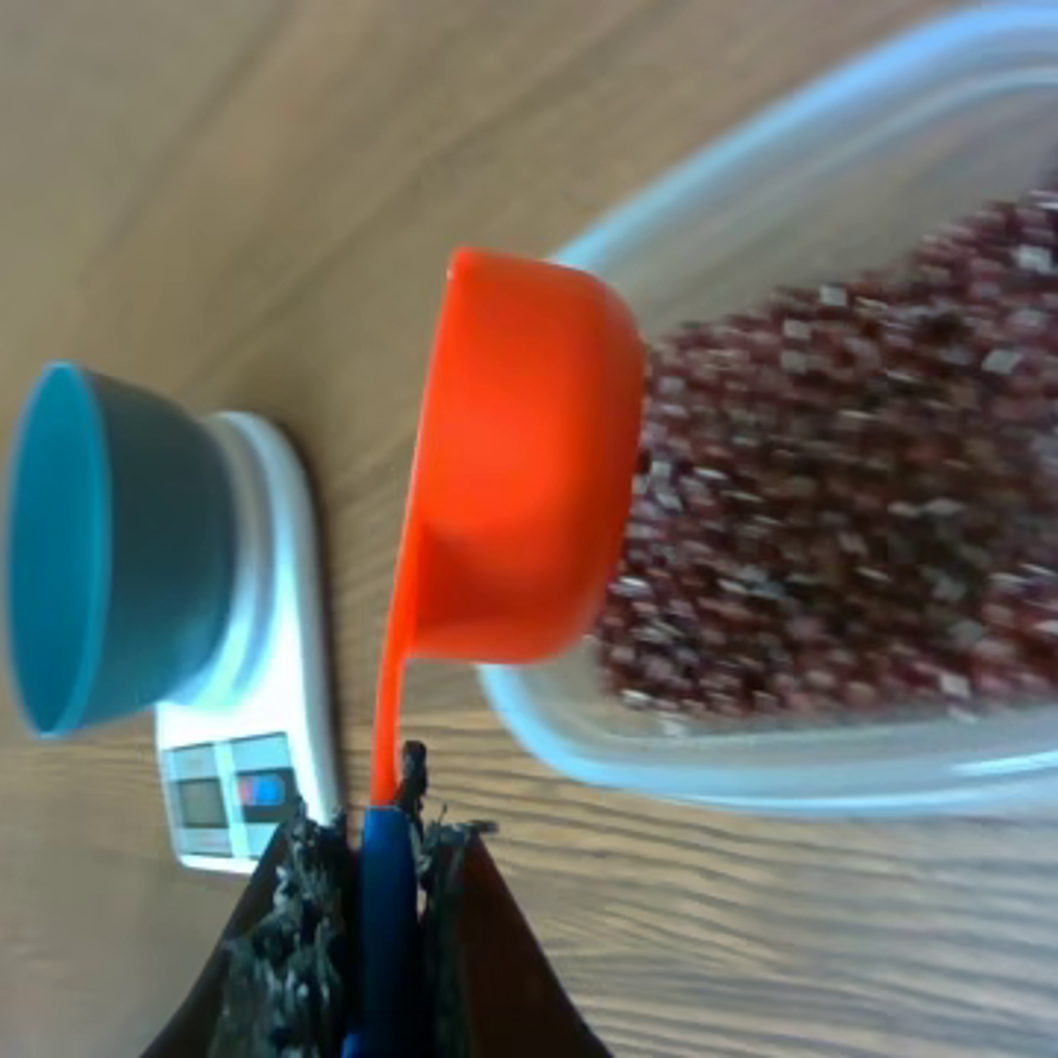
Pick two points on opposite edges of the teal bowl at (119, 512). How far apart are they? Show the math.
Real span ≈ 13.8 cm
Opposite edges: (119, 383), (119, 715)
Apparent span = 715 − 383 = 332 px
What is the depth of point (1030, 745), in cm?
13.5
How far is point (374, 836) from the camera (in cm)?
8.4
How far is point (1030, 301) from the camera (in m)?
0.170
